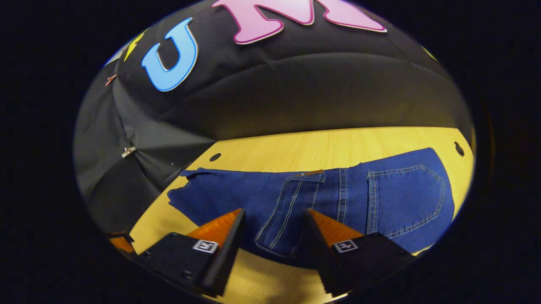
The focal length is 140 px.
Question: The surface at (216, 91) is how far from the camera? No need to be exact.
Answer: About 13in

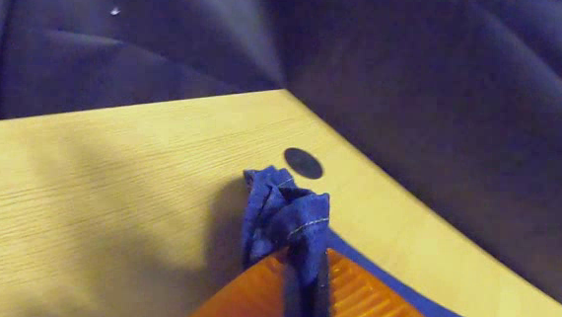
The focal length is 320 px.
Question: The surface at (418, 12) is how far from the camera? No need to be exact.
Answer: About 11in

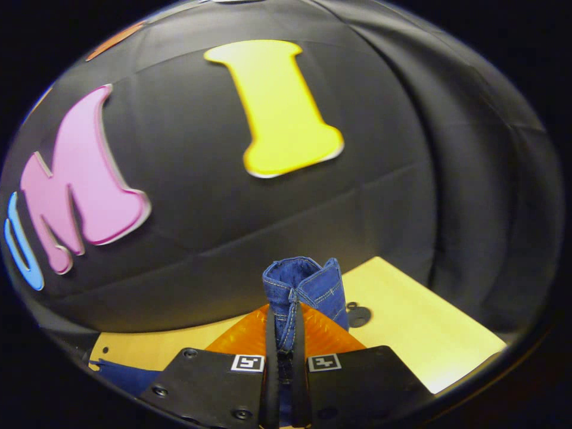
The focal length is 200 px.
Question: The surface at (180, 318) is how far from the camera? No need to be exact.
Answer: About 18in

